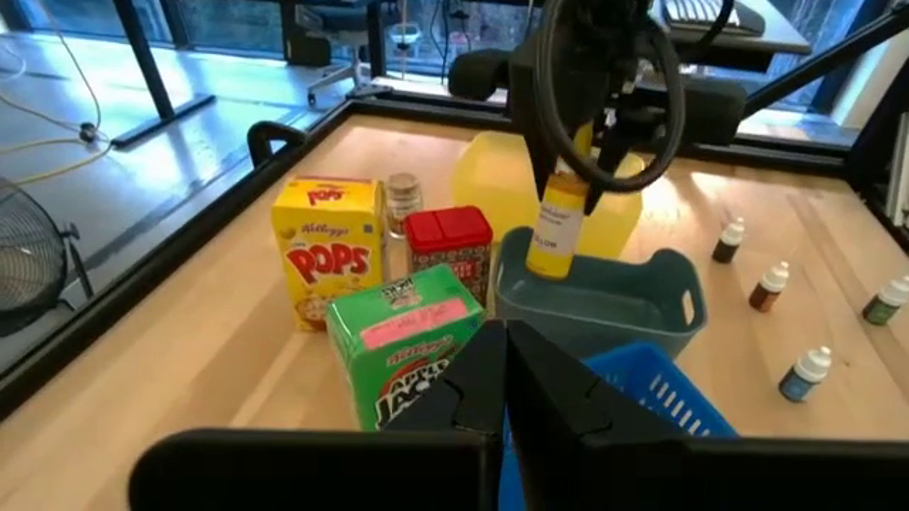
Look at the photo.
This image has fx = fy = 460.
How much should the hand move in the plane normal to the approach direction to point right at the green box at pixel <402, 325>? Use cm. Left 3.8cm, then down 5.0cm
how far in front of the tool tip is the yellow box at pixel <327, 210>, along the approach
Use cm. Approx. 19.9cm
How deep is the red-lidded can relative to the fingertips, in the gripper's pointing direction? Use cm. Approx. 24.3cm
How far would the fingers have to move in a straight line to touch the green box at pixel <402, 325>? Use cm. Approx. 12.0cm
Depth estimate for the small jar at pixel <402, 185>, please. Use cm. Approx. 45.2cm
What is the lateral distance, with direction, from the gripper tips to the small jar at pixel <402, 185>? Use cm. Left 6.7cm
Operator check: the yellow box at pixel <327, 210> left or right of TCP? Left
